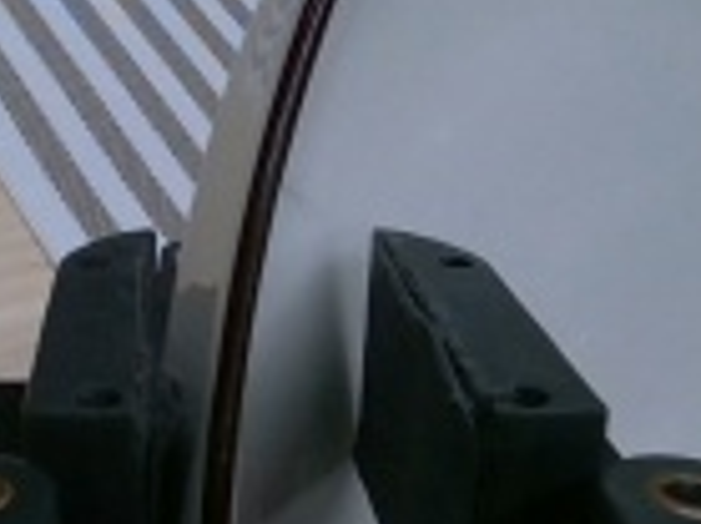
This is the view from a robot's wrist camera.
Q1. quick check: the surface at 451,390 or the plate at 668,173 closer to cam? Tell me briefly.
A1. The surface at 451,390 is closer to the camera.

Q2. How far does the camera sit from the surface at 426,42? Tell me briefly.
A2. 11.5 cm or so.

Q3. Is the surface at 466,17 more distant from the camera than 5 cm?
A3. yes

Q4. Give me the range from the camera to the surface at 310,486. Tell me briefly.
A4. Approximately 10.2 cm.

